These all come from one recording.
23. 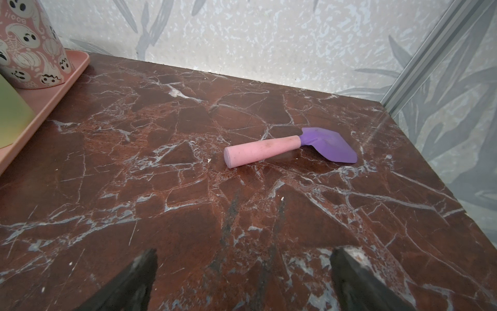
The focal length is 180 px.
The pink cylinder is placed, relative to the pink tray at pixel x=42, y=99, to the right in this shot.
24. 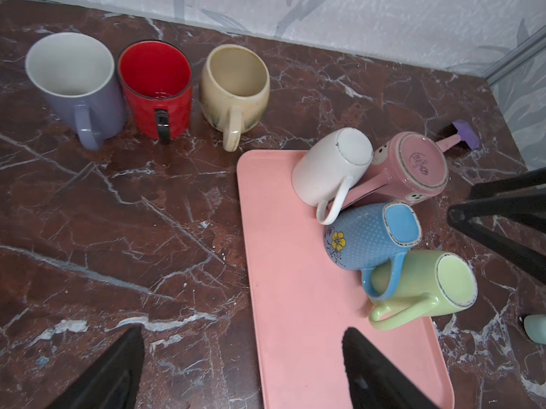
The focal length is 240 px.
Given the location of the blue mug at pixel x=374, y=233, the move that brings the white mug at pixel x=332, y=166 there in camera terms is 1.7 inches to the right, 3.0 inches down and 0.8 inches back.
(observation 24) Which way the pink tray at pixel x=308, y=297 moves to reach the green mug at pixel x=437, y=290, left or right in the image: right.
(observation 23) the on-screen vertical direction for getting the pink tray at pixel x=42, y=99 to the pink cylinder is down
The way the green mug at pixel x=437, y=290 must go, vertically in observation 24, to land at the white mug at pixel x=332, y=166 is up.
